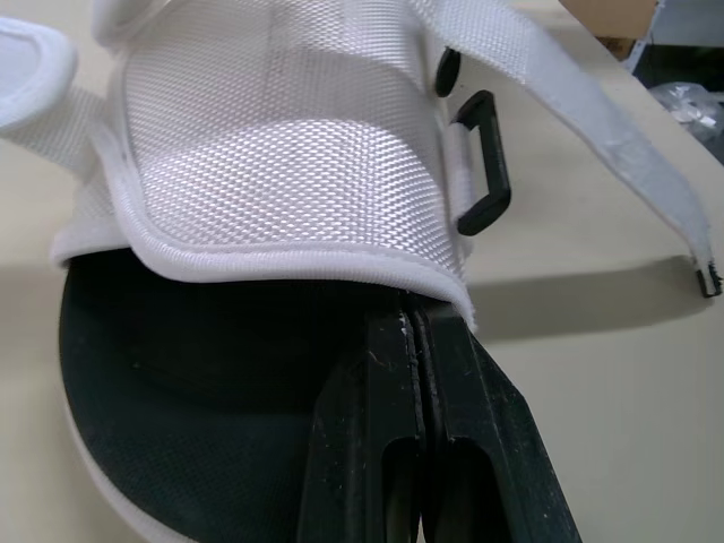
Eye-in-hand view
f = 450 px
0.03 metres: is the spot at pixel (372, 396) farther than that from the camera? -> yep
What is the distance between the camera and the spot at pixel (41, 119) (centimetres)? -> 9.7 centimetres
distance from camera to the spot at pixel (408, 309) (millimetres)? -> 78 millimetres
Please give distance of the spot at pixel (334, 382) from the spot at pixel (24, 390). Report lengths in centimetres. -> 8.7 centimetres
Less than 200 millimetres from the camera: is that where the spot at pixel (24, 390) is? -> yep
